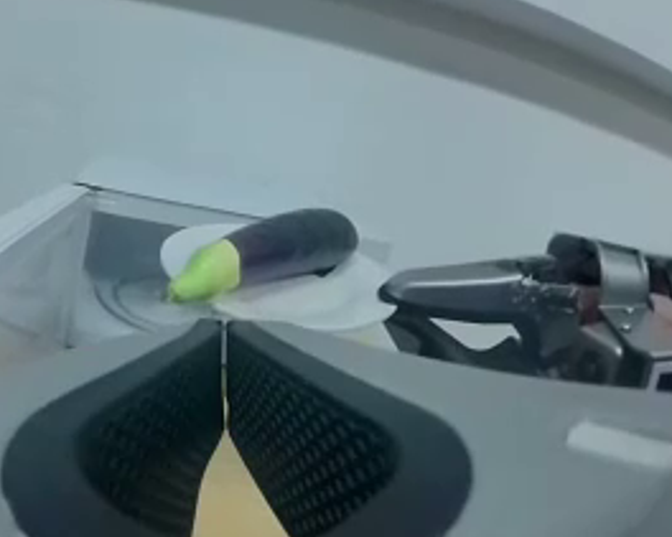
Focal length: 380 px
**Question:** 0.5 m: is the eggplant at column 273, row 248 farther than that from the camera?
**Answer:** no

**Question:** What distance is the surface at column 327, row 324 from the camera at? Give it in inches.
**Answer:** 9.1 in

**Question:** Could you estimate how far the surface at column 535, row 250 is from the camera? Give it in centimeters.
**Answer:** 102.4 cm

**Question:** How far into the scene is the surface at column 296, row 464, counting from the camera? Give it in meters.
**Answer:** 0.096 m

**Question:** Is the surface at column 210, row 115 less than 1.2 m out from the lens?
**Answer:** yes

